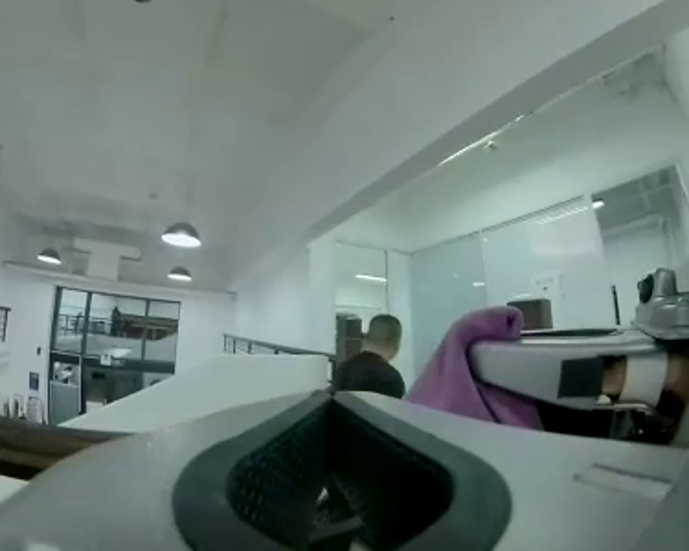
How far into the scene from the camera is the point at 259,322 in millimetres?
4912

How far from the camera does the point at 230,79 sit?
2.356 metres

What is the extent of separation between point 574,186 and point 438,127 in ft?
6.432

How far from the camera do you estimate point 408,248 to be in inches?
161.24

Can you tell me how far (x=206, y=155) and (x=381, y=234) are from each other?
108.25 inches

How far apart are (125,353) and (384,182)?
7.601 m

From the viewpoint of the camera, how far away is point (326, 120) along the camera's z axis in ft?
8.323

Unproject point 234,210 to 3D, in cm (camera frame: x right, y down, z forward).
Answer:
(-210.1, -124.3, 495.4)

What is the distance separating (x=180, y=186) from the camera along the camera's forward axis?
4057mm

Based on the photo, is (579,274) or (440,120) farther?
(579,274)

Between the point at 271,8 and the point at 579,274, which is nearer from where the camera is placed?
the point at 271,8

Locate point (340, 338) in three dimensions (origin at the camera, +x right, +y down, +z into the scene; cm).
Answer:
(-2.5, 48.3, 208.6)

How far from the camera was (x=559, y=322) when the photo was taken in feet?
7.650

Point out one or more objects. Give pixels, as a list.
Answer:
- cloth (447, 371)

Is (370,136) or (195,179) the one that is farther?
(195,179)

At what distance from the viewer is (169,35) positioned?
1.729 meters

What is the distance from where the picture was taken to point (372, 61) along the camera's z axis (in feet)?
6.216

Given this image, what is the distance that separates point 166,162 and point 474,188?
4.312m
